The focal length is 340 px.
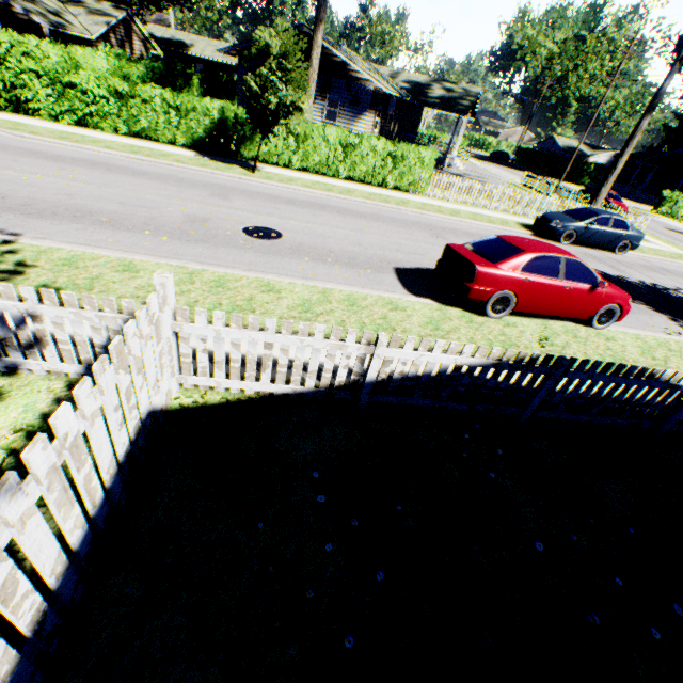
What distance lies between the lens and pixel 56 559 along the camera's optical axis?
2207mm

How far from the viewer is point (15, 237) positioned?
6.65 m

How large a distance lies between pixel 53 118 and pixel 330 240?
1582 centimetres

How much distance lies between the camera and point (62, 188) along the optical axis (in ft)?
31.1

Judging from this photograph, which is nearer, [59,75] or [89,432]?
[89,432]

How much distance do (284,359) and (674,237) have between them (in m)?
34.4

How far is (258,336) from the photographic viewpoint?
158 inches

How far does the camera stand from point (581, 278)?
779 cm

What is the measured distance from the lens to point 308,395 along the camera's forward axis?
15.4 feet

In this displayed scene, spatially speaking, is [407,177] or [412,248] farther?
[407,177]

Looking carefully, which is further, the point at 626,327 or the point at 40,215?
the point at 626,327

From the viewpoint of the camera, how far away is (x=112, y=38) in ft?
83.4

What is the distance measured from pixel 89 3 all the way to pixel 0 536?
38.7 metres

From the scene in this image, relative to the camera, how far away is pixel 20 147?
38.7 feet

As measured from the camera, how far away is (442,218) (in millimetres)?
15727

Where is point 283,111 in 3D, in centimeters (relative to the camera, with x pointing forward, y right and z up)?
(1330, -227, 896)

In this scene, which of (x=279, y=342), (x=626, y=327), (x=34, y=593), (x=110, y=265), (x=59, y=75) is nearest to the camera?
(x=34, y=593)

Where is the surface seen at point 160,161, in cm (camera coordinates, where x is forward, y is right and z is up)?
(1370, -725, 721)

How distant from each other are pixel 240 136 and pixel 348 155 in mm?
5300

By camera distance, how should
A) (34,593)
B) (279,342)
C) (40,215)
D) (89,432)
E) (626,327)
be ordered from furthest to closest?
(626,327)
(40,215)
(279,342)
(89,432)
(34,593)

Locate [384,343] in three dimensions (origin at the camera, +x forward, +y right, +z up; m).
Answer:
(4.13, 0.52, -0.02)

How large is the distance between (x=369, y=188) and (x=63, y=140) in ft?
42.6

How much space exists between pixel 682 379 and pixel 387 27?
92716mm
